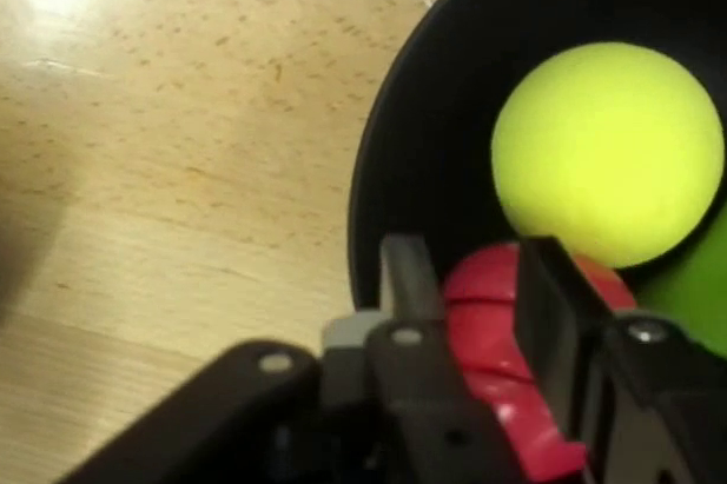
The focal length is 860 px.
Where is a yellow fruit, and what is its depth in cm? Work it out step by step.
Pixel: (609, 123)
Edge pixels: (501, 110), (716, 190)
Span in the image = √((716 − 501)² + (190 − 110)²) = 229 px
Real span ≈ 5.9 cm
Distance from the camera = focal length × real span / span in the image = 860 × 5.9 / 229 = 22.2 cm
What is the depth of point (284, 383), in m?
0.114
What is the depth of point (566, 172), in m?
0.222
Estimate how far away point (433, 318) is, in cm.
13.8
